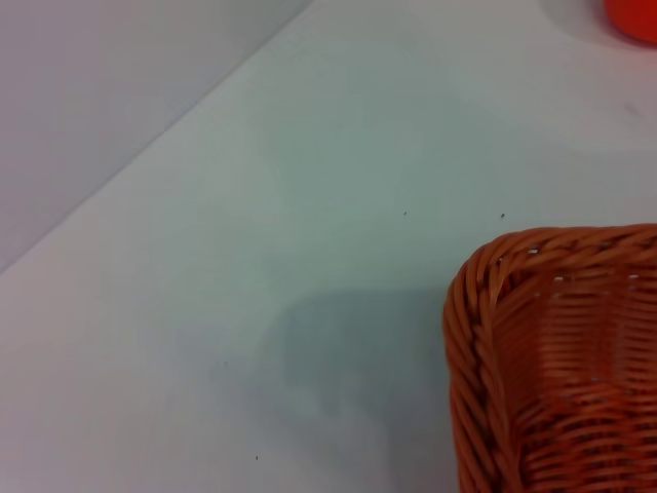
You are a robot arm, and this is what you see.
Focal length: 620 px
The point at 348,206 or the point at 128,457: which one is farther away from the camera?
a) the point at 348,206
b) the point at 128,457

a)

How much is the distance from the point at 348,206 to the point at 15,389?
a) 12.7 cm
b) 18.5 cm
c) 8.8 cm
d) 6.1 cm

b)

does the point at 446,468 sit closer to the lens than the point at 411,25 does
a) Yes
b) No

a)

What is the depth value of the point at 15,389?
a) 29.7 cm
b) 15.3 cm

a)

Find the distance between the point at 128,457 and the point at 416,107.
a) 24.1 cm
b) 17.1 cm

a)

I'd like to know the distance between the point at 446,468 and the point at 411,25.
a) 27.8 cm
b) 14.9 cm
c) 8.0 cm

a)

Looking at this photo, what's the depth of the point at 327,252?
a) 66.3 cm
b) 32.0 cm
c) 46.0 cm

b)

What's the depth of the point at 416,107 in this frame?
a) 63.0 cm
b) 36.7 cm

b)

